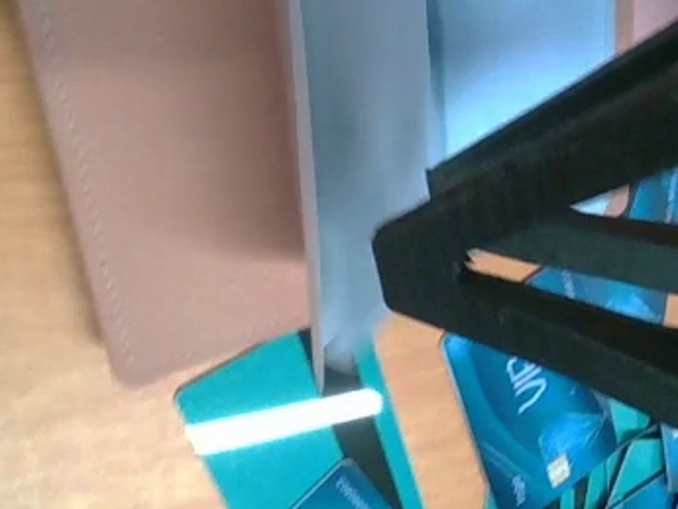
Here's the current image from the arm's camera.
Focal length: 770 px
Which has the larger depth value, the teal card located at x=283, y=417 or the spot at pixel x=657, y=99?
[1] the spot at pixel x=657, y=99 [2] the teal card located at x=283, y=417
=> [2] the teal card located at x=283, y=417
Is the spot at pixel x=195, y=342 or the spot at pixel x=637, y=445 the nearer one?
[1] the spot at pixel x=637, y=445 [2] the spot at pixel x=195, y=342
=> [2] the spot at pixel x=195, y=342
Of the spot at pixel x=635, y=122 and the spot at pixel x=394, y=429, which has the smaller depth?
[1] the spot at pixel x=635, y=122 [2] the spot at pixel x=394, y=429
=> [1] the spot at pixel x=635, y=122
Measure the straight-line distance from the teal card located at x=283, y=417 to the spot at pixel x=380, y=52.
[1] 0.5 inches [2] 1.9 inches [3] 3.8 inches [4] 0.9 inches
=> [3] 3.8 inches
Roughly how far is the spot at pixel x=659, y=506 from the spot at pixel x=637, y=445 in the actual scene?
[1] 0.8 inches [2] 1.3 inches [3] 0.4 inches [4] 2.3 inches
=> [2] 1.3 inches
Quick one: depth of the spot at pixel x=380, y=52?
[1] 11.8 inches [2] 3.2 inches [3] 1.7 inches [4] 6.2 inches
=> [4] 6.2 inches
